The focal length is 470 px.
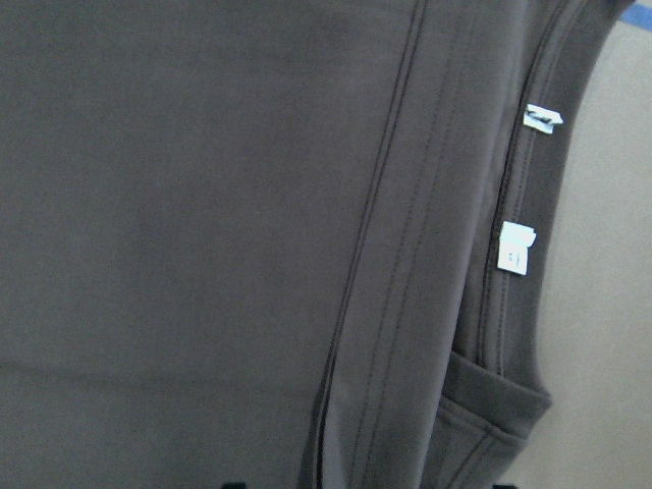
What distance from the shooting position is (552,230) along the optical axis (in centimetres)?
18.8

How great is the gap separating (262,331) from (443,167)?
94mm

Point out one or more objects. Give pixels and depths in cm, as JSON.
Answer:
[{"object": "labels", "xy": [517, 249], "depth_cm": 18.3}]

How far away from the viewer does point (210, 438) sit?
0.175 meters

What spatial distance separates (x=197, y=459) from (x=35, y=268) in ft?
0.309

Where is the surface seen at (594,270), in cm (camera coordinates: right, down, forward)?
(10.6, 1.1, 18.8)

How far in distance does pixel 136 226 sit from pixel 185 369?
0.058m

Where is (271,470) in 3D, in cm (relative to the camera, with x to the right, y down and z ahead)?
(-2.1, 8.4, 17.5)

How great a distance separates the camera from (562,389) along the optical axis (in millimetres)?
183

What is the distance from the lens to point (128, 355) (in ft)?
0.579

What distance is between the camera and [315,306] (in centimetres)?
18.1

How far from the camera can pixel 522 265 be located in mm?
183

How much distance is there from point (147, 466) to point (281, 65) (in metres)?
0.161

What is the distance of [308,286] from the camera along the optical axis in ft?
0.595

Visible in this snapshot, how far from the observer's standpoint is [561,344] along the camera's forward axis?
184 mm
